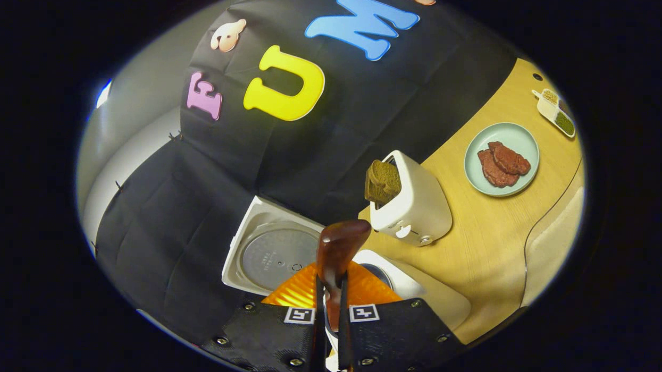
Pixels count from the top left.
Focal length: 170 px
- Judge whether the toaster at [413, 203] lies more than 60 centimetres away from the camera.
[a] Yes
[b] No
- b
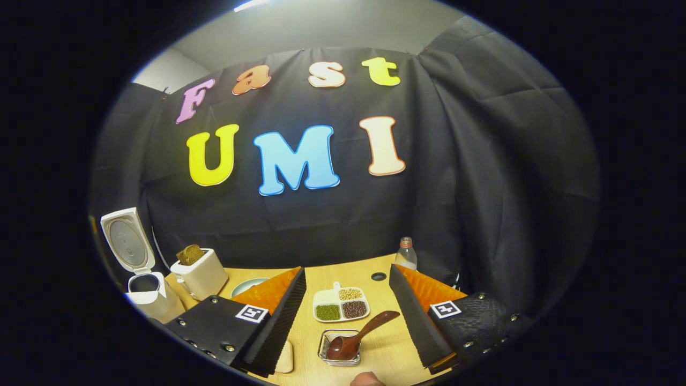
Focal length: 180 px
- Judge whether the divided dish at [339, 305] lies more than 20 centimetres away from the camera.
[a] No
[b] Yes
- b
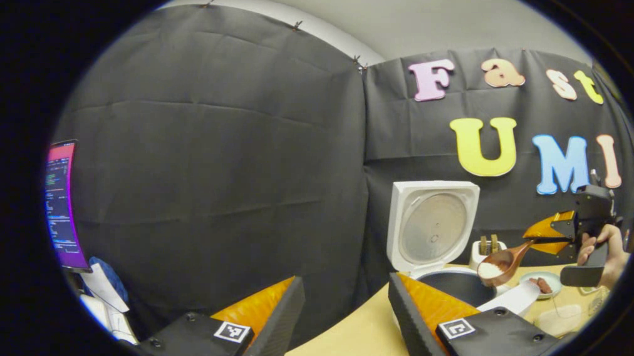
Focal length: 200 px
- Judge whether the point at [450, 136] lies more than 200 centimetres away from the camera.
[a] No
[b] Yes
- a
